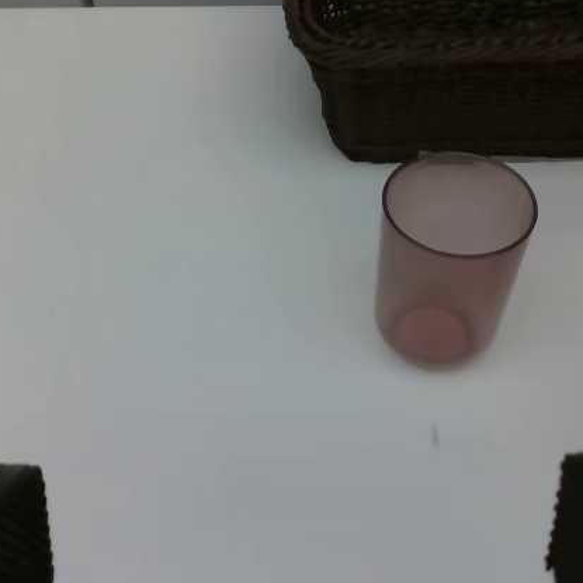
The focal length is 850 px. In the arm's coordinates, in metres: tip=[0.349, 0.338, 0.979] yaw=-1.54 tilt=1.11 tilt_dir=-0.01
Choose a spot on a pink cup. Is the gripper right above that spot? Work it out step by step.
Pink cup: at (454, 259)
Spot straight below the gripper: below the picture
Gap right in the picture ≈ 0.084 m
Gap up in the picture ≈ 0.183 m
Picture right, in the arm's axes = (cos(yaw), sin(yaw)) = (cos(-1.54), sin(-1.54)) = (0.031, -1.000)
Picture up, in the arm's axes = (-sin(yaw), cos(yaw)) = (1.000, 0.031)
Move = gap right × picture right + gap up × picture up = 0.084 × (0.031, -1.000) + 0.183 × (1.000, 0.031) = (0.186, -0.078) m
Goal = tip + move = (0.349, 0.338) + (0.186, -0.078) = (0.535, 0.260) m
Distance to move = √(0.186² + (-0.078)²) = 0.202 m
Lined up (within 0.02 m)? 0.202 ≥ 0.02, so no
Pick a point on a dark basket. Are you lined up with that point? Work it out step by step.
Dark basket: at (496, 104)
Spot straight below the gripper: below the picture
Gap right in the picture ≈ 0.138 m
Gap up in the picture ≈ 0.335 m
Picture right, in the arm's axes = (cos(yaw), sin(yaw)) = (cos(-1.54), sin(-1.54)) = (0.031, -1.000)
Picture up, in the arm's axes = (-sin(yaw), cos(yaw)) = (1.000, 0.031)
Move = gap right × picture right + gap up × picture up = 0.138 × (0.031, -1.000) + 0.335 × (1.000, 0.031) = (0.339, -0.128) m
Goal = tip + move = (0.349, 0.338) + (0.339, -0.128) = (0.688, 0.210) m
Distance to move = √(0.339² + (-0.128)²) = 0.362 m
Lined up (within 0.02 m)? 0.362 ≥ 0.02, so no
